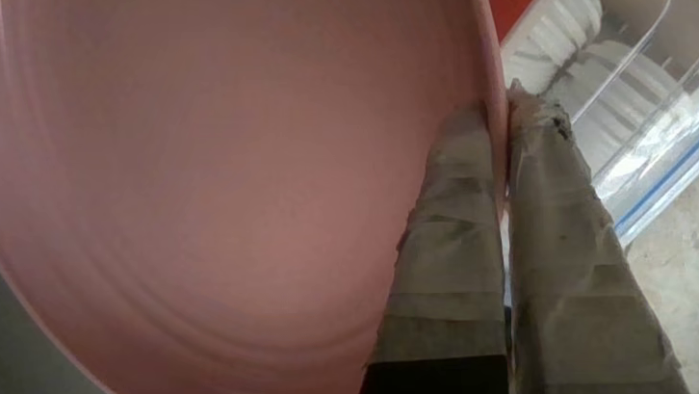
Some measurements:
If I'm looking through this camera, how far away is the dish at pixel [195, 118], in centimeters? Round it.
19 cm
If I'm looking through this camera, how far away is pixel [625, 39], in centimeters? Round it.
32 cm
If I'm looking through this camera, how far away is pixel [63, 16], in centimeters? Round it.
19 cm
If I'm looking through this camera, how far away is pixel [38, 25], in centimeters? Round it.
20 cm
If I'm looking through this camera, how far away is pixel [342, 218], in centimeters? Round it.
18 cm
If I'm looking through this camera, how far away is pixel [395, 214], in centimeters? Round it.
17 cm
